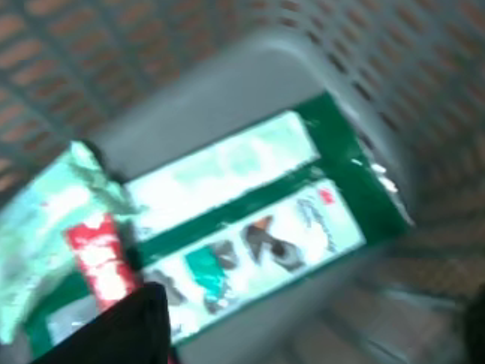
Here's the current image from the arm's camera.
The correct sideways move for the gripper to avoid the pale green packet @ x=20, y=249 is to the right.
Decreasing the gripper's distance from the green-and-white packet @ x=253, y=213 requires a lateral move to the left.
